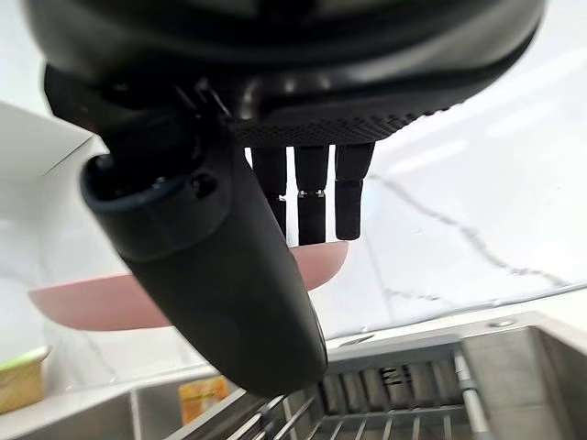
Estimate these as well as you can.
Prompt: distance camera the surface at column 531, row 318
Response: 300 millimetres

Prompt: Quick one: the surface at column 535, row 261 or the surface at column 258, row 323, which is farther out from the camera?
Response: the surface at column 535, row 261

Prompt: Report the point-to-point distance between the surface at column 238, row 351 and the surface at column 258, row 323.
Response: 10 millimetres

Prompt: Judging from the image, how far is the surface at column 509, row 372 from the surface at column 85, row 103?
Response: 379 millimetres

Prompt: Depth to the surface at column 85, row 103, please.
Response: 50 millimetres

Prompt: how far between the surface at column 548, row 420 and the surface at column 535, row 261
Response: 226 millimetres

